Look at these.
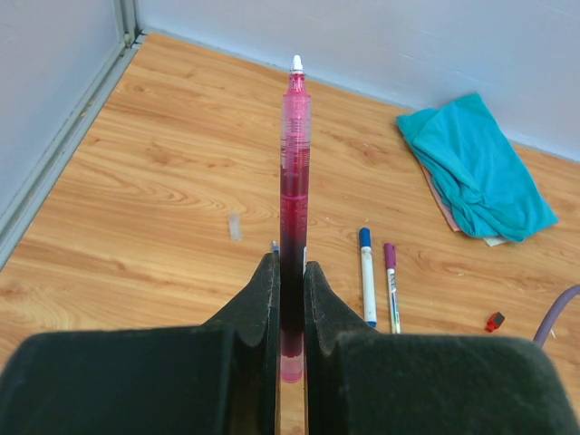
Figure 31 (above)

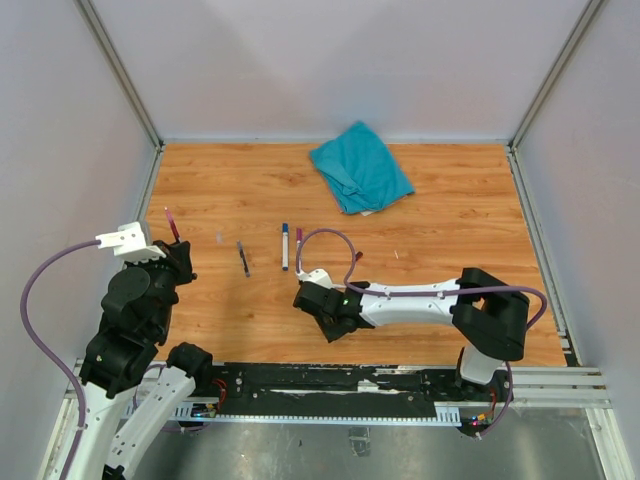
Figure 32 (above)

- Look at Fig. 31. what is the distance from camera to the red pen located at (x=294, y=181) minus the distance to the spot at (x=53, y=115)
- About -37.7cm
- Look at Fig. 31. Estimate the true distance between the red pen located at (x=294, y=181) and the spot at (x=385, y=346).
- About 8.5cm
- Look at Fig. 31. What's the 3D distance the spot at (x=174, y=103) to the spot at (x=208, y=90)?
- About 6.8cm
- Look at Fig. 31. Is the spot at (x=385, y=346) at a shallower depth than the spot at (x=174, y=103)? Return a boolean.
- True
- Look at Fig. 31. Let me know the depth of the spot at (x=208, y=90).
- About 60.2cm
